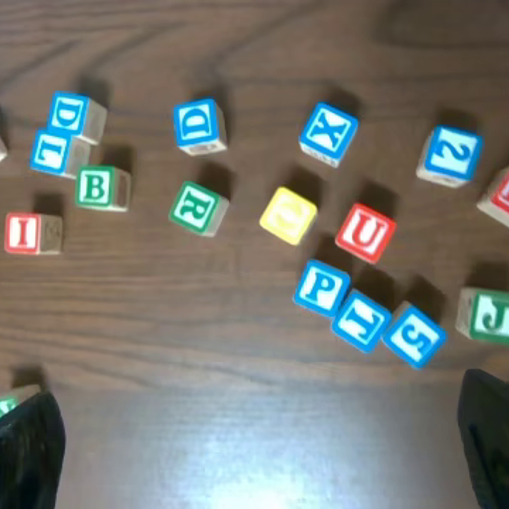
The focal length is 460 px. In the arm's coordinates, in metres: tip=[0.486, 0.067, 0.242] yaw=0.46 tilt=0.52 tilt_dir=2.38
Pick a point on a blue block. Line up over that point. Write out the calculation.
Blue block: at (324, 283)
Going straight down, the gripper lands at: (311, 319)
Gap right in the picture: about 0.010 m
Gap up in the picture: about 0.027 m
Picture right, in the arm's axes = (cos(yaw), sin(yaw)) = (cos(0.46), sin(0.46)) = (0.896, 0.444)
Picture up, in the arm's axes = (-sin(yaw), cos(yaw)) = (-0.444, 0.896)
Move = gap right * picture right + gap up * picture up = 0.010 * (0.896, 0.444) + 0.027 * (-0.444, 0.896) = (-0.003, 0.029) m
Target = tip + move = (0.486, 0.067) + (-0.003, 0.029) = (0.483, 0.096) m
Length of the move = sqrt((-0.003)^2 + 0.029^2) = 0.029 m
Lined up before moving (within 0.02 m)? 0.029 >= 0.02, so no
